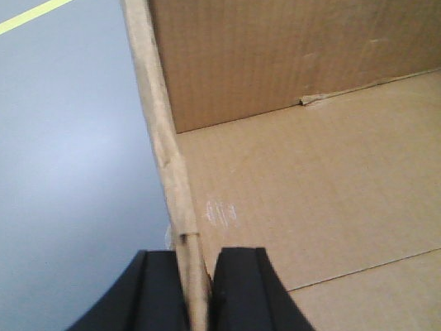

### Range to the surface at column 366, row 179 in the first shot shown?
32.5 cm

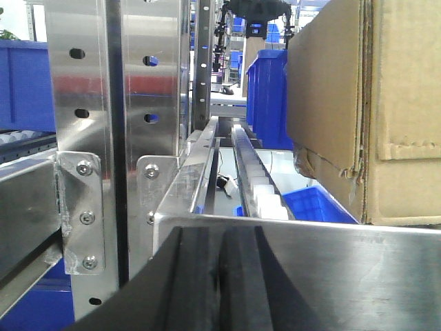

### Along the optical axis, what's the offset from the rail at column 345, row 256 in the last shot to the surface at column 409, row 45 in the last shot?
5.1 cm

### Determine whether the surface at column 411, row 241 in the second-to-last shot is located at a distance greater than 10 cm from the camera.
Yep

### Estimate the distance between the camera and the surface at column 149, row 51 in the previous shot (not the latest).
10.8 cm

